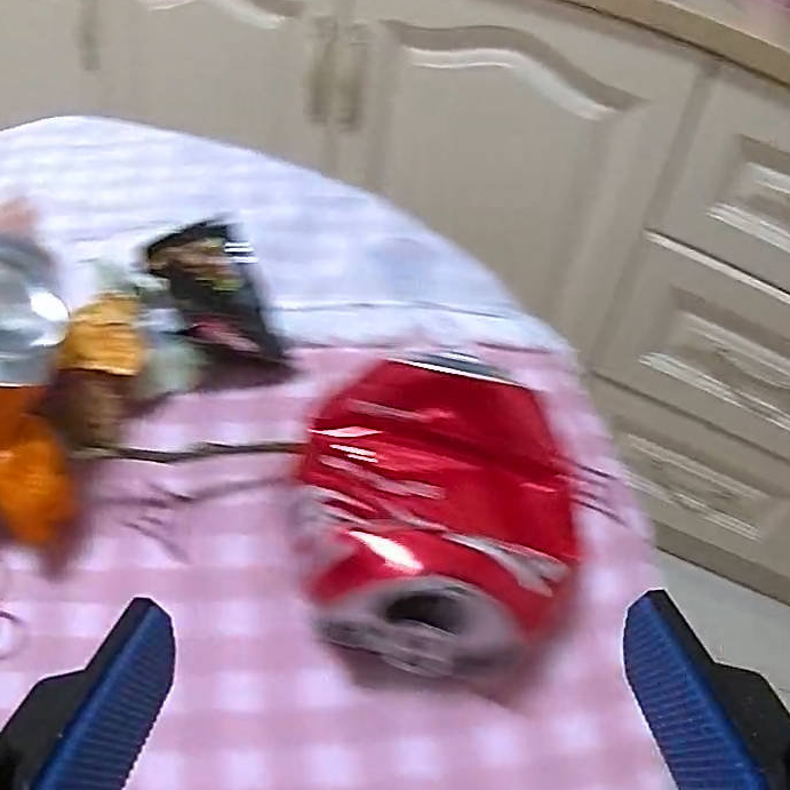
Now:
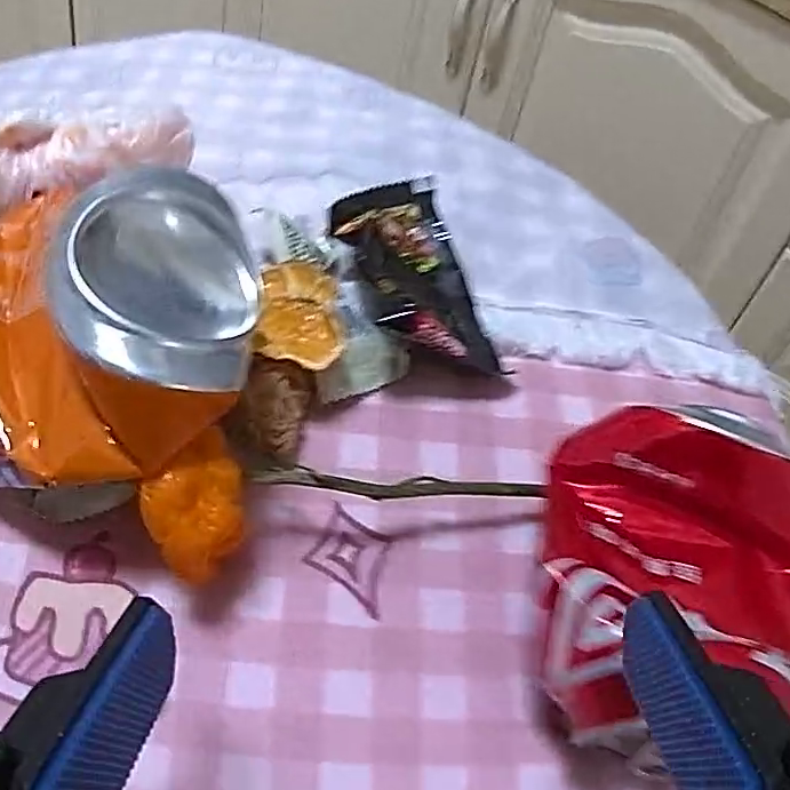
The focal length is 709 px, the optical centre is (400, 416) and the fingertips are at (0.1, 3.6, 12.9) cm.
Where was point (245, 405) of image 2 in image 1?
[63, 402]
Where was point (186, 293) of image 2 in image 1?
[0, 317]
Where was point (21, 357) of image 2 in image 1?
out of view
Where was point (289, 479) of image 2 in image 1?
[101, 455]
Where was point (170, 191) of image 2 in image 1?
out of view
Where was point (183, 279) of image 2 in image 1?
out of view
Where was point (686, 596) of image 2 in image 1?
[427, 510]
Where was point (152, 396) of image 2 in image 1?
out of view
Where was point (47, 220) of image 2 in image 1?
out of view
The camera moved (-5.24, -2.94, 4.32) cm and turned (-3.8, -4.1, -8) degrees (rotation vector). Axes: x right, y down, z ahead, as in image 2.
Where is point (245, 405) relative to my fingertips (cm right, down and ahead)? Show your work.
In image 1: (63, 402)
Lens distortion: too large to triangulate
Estimated depth ≈ 19.1 cm
Right of the camera = (x - centre x) × depth / focal length = (245 - 400) × 19.1 / 709 = -4.2 cm
Down from the camera = (y - centre y) × depth / focal length = (405 - 416) × 19.1 / 709 = -0.3 cm
Offset = (right, down, depth) - fingertips = (-4.2, -0.3, 19.1) - (0.1, 3.6, 12.9) = (-4.3, -3.9, 6.2) cm
If I closed now, would that point be between the fingertips? no
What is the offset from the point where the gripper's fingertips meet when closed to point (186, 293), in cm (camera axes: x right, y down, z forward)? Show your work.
In image 1: (0, 317)
Lens distortion: too large to triangulate
Estimated depth ≈ 14.6 cm
Right of the camera ≈ -4.6 cm
Down from the camera ≈ -2.6 cm
Offset = (right, down, depth) - fingertips = (-4.6, -2.6, 14.6) - (0.1, 3.6, 12.9) = (-4.7, -6.2, 1.7) cm
If I closed now, would that point be between the fingertips? no
